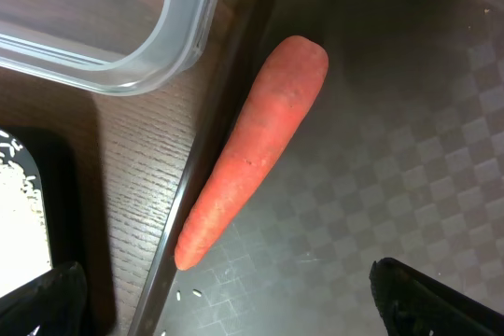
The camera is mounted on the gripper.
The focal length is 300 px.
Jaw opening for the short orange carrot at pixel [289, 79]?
2.5cm

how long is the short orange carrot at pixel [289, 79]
13.7cm

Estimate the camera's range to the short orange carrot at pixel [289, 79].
13.5cm

